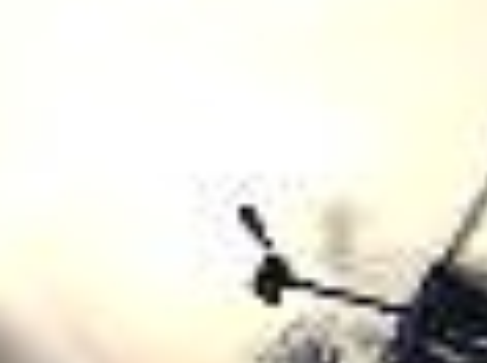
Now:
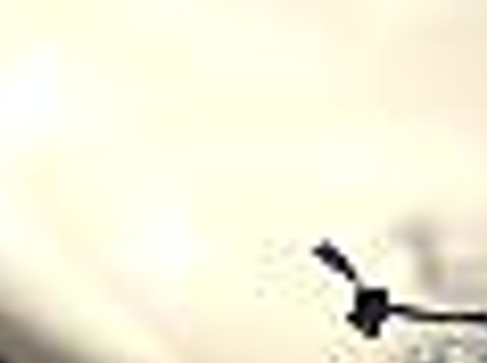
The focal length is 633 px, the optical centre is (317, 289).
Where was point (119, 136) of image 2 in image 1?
[58, 59]
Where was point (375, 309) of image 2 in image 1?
[274, 278]
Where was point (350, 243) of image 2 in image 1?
[269, 209]
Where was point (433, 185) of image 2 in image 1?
[366, 171]
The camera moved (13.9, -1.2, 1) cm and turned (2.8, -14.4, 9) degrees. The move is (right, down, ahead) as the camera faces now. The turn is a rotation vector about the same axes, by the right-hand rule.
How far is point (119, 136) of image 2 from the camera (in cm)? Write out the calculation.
In image 1: (58, 59)
Lens distortion: too large to triangulate
Depth: about 120.7 cm
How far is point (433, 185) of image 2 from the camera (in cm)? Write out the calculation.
In image 1: (366, 171)
Lens distortion: small
Without the rotation = (366, 171) rotated by (-2.8, 14.4, -9) degrees = (513, 178)
Disparity in x = 513 - 433 = 80 px
Pixels from centre = 513 - 317 = 196 px
Depth = (focal length * move right - pixels from centre * move ahead) / disparity = (633 * 13.9 - 196 * 1) / 80 = (8798.7 - 196) / 80 = 8602.7 / 80 = 107.5 cm
